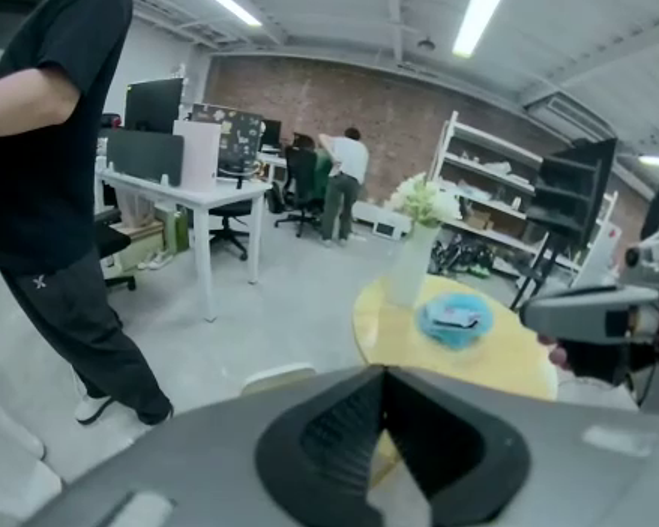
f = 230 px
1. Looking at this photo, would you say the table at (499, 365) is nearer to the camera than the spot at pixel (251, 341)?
Yep
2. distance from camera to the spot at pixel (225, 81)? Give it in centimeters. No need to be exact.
348 cm
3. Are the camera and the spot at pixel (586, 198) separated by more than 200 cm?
Nope
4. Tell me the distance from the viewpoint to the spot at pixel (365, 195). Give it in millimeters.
3614 mm
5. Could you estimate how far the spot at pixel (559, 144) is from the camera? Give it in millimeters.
2281 mm
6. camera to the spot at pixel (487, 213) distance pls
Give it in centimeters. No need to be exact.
258 cm
